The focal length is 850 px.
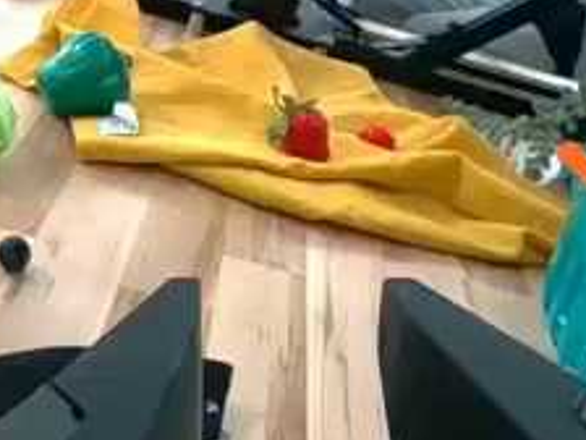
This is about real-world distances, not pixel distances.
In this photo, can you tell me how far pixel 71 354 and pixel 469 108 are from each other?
51.6 centimetres

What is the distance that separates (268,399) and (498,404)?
281 millimetres

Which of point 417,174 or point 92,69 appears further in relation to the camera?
point 417,174

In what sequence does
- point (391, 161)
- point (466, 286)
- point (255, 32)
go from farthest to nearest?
point (255, 32)
point (391, 161)
point (466, 286)

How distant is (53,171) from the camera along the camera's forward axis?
1.469 feet

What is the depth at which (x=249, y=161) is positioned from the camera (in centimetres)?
48.6

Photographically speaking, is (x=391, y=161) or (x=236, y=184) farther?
(x=391, y=161)

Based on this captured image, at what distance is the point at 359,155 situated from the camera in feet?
1.77

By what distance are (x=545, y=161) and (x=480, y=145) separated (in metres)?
0.08

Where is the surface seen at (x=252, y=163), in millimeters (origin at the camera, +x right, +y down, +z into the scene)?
(-24, -33, 487)

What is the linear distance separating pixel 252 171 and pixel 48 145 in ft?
0.38

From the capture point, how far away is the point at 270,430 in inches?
13.07

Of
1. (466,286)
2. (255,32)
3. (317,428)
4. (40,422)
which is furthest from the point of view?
(255,32)

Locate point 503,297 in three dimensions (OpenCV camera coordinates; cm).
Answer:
(11.5, 4.2, 47.9)

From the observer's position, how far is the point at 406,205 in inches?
20.51

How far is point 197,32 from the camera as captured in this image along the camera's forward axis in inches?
27.93

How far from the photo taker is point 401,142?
0.60m

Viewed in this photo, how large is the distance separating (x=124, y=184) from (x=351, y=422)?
187 millimetres

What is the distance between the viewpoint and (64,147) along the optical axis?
0.47 metres

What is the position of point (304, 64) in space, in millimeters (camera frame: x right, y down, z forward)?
(8, -124, 672)

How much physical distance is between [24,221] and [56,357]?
0.363ft

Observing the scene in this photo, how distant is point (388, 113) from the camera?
647mm
